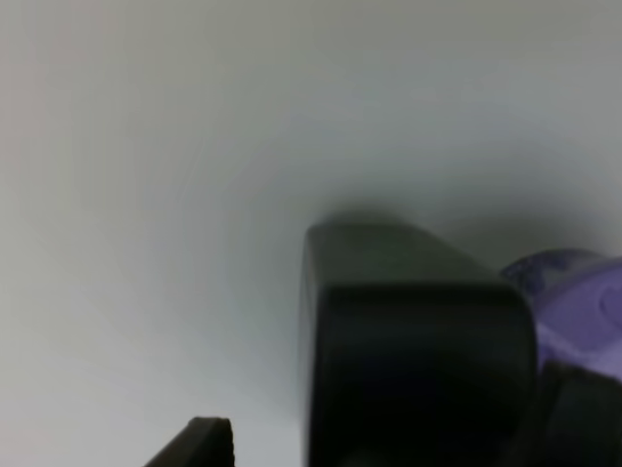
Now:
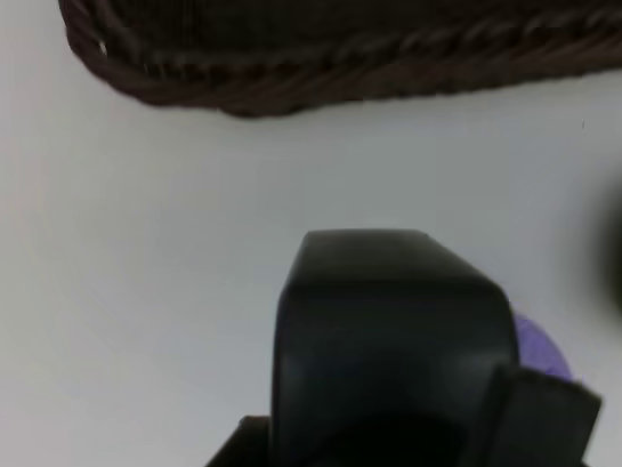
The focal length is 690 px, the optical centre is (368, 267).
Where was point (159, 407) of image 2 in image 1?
[141, 314]
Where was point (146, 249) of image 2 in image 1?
[122, 35]
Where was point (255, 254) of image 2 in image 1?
[317, 66]
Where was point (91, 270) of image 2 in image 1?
[22, 64]
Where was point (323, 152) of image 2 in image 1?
out of view
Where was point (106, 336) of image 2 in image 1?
[50, 188]
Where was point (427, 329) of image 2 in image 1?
moved
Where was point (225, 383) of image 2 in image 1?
[253, 286]
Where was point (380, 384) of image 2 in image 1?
moved
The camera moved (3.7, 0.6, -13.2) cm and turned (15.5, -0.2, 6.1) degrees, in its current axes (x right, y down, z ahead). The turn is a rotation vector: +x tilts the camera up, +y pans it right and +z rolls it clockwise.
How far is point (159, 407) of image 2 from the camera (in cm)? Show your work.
Match in image 1: (141, 314)
Lens distortion: small
Corrected for the turn = (141, 314) rotated by (-15.5, 0.2, -6.1) degrees = (147, 535)
Shift in y = 535 - 407 = 128 px
Pixels from centre = 535 - 267 = 268 px
Depth = (focal length * move down - pixels from centre * move ahead) / shift = (690 * 0.6 - 268 * (-13.2)) / 128 = (414 - (-3537.6)) / 128 = 3951.6 / 128 = 30.9 cm
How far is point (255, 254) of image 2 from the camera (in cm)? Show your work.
Match in image 1: (317, 66)
Lens distortion: small
Corrected for the turn = (317, 66) rotated by (-15.5, 0.2, -6.1) degrees = (311, 264)
Shift in x = 311 - 255 = 56 px
Pixels from centre = 311 - 368 = -57 px
Depth = (focal length * move right - pixels from centre * move ahead) / shift = (690 * 3.7 - (-57) * (-13.2)) / 56 = (2553 - 752.4) / 56 = 1800.6 / 56 = 32.2 cm
